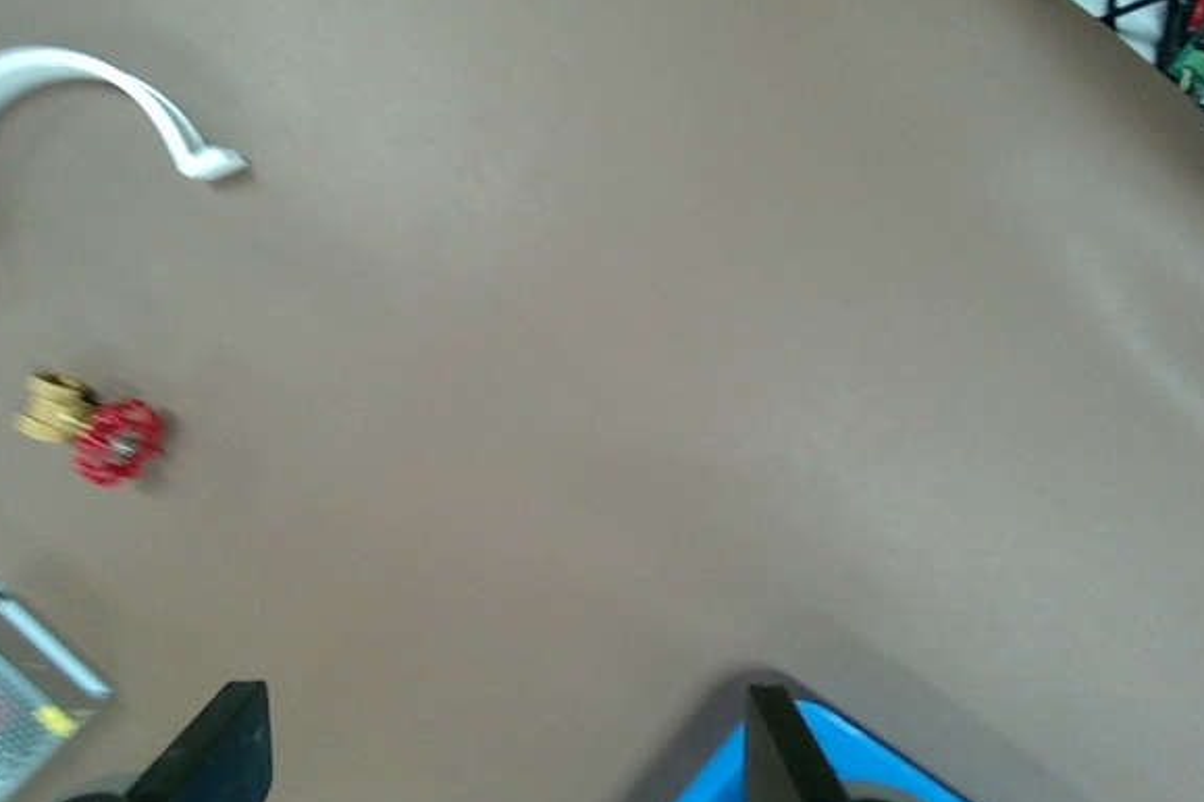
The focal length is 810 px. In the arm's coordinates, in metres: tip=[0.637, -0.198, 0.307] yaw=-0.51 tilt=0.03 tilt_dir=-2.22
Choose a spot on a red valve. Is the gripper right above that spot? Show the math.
Red valve: pixel (119, 445)
Going straight down, the gripper lands at: (542, 468)
Offset right in the image ≈ -0.231 m
Offset up in the image ≈ 0.023 m
Image right, in the arm's axes = (cos(yaw), sin(yaw)) = (cos(-0.51), sin(-0.51)) = (0.873, -0.488)
Image up, in the arm's axes = (-sin(yaw), cos(yaw)) = (0.488, 0.873)
Move = offset right · image right + offset up · image up = -0.231 · (0.873, -0.488) + 0.023 · (0.488, 0.873) = (-0.190, 0.133) m
Target = tip + move = (0.637, -0.198) + (-0.190, 0.133) = (0.447, -0.065) m
Distance to move = √((-0.190)² + 0.133²) = 0.232 m
Lined up (within 0.02 m)? 0.232 ≥ 0.02, so no
